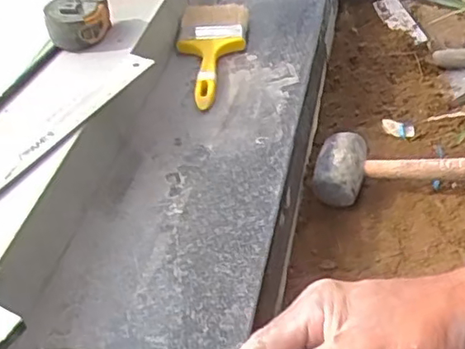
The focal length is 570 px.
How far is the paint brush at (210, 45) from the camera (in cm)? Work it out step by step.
Edges: (215, 4), (204, 111)
True size parallel to the image plane ≈ 15.2 cm
Apparent size = √((215 - 204)² + (111 - 4)²) = 108 px
Depth = focal length × true size / apparent size = 570 × 15.2 / 108 = 80.2 cm
